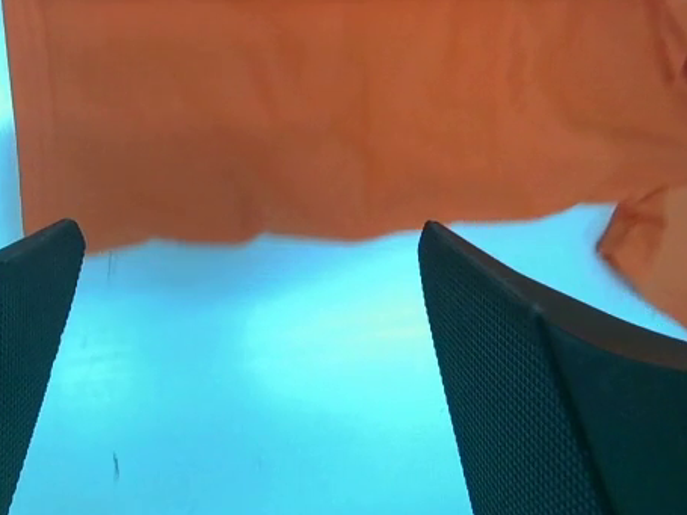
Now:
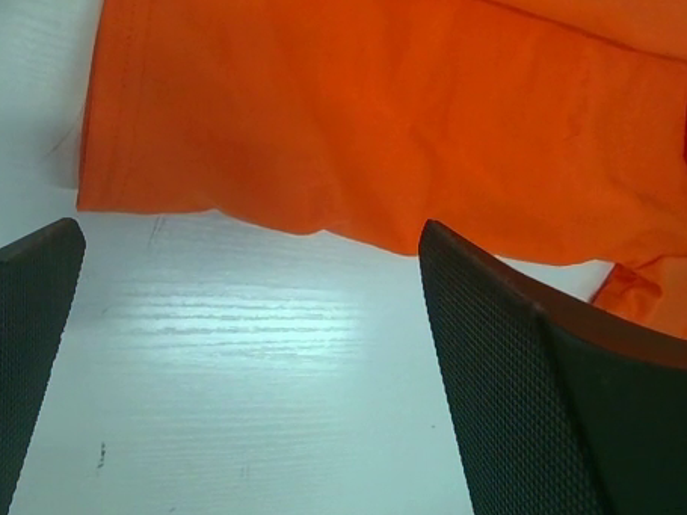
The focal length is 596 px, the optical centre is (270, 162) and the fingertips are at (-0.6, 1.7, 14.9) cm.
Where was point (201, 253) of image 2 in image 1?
[159, 277]
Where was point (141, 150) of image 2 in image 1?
[73, 203]
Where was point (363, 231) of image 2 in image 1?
[302, 227]
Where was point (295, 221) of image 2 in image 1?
[232, 232]
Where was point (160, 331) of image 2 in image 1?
[140, 348]
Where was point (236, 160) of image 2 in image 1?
[162, 194]
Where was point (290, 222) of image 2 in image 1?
[228, 234]
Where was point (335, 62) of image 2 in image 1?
[235, 90]
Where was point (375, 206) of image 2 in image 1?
[310, 203]
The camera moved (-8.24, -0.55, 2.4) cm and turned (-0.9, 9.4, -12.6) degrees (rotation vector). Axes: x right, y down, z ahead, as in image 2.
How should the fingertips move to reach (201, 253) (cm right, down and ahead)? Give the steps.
Same point in image 1: (159, 277)
Lens distortion: small
With the camera's turn undone = (159, 277) rotated by (0.9, -9.4, 12.6) degrees = (32, 234)
Parallax in x = 32 - 201 = -169 px
Pixels from centre = 32 - 270 = -238 px
Depth = (focal length * move right - pixels from centre * move ahead) / parallax = (596 * (-8.24) - (-238) * 2.4) / (-169) = (-4911.04 - (-571.2)) / (-169) = -4339.84 / (-169) = 25.7 cm
Right of the camera = (x - centre x) * depth / focal length = (201 - 270) * 25.7 / 596 = -3.0 cm
Down from the camera = (y - centre y) * depth / focal length = (253 - 162) * 25.7 / 596 = 3.9 cm
From the fingertips = (right, down, depth) - fingertips = (-3.0, 3.9, 25.7) - (-0.6, 1.7, 14.9) = (-2.4, 2.2, 10.8) cm
Would the fingertips close on that exact spot? no
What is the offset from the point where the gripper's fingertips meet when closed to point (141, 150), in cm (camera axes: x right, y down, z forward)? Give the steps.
Same point in image 1: (73, 203)
Lens distortion: small
With the camera's turn undone = (73, 203) rotated by (0.9, -9.4, 12.6) degrees = (-46, 138)
Parallax in x = -46 - 141 = -187 px
Pixels from centre = -46 - 270 = -316 px
Depth = (focal length * move right - pixels from centre * move ahead) / parallax = (596 * (-8.24) - (-316) * 2.4) / (-187) = (-4911.04 - (-758.4)) / (-187) = -4152.64 / (-187) = 22.2 cm
Right of the camera = (x - centre x) * depth / focal length = (141 - 270) * 22.2 / 596 = -4.8 cm
Down from the camera = (y - centre y) * depth / focal length = (150 - 162) * 22.2 / 596 = -0.4 cm
From the fingertips = (right, down, depth) - fingertips = (-4.8, -0.4, 22.2) - (-0.6, 1.7, 14.9) = (-4.2, -2.1, 7.3) cm
Would the fingertips close on that exact spot? no
